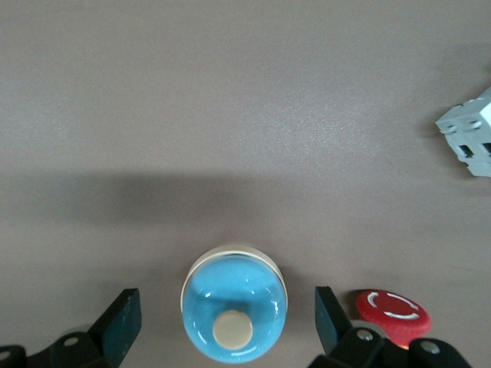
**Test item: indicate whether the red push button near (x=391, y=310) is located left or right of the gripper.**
Right

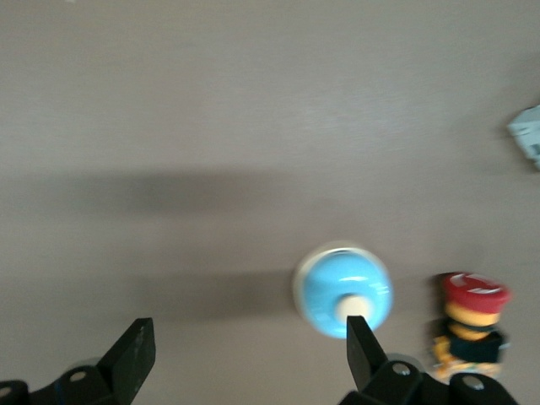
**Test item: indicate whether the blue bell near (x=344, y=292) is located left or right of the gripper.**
Right

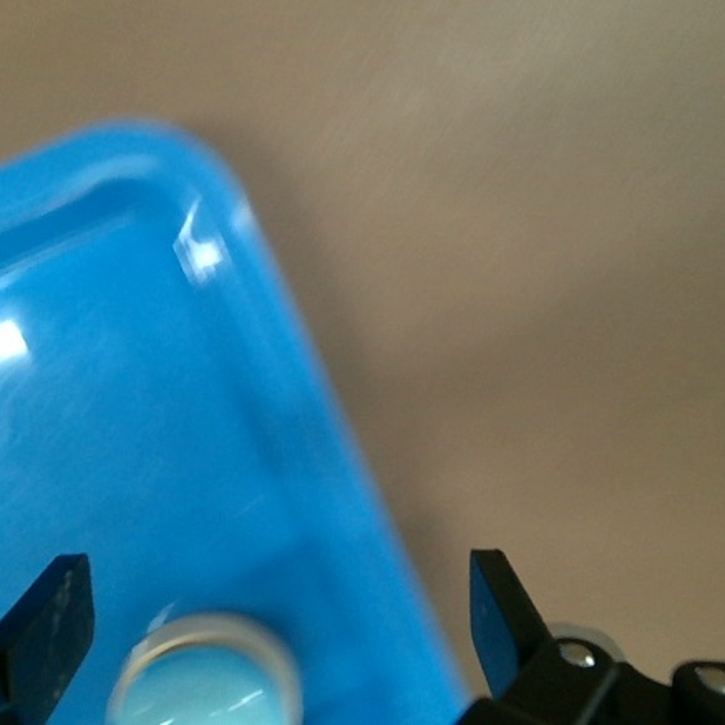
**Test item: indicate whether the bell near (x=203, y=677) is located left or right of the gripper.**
Left

